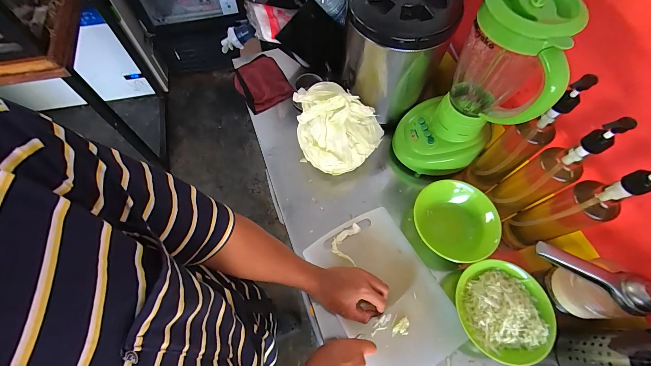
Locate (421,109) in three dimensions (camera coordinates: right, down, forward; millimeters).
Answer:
(225, -173, 677)

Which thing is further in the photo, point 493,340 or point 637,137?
point 493,340

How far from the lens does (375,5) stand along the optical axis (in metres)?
0.55

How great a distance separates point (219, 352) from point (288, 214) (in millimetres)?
344

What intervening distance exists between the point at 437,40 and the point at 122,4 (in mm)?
1461

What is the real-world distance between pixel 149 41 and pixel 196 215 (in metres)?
1.51

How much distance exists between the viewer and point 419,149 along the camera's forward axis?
0.65m

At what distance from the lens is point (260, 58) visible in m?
0.81

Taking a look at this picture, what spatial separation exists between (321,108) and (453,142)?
0.30 metres

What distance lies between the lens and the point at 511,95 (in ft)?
1.68

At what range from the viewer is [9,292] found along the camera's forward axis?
16.2 centimetres

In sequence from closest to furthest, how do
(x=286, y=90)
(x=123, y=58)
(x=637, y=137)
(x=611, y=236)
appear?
1. (x=637, y=137)
2. (x=611, y=236)
3. (x=286, y=90)
4. (x=123, y=58)

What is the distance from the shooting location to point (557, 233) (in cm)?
51.4

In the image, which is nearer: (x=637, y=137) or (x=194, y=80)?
(x=637, y=137)

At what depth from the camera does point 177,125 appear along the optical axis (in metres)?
1.66

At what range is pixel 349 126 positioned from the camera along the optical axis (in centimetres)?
60.3

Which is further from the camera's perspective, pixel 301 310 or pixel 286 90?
pixel 301 310

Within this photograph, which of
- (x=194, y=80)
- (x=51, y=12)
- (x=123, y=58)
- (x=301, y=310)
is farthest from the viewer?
(x=194, y=80)

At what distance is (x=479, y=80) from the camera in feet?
1.61

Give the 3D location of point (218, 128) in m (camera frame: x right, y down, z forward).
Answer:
(-0.615, -0.312, 1.644)

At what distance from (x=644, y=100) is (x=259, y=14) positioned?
0.70 metres

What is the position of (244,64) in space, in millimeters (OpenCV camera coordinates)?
(-229, -334, 809)

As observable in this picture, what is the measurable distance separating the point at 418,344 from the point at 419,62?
1.826ft
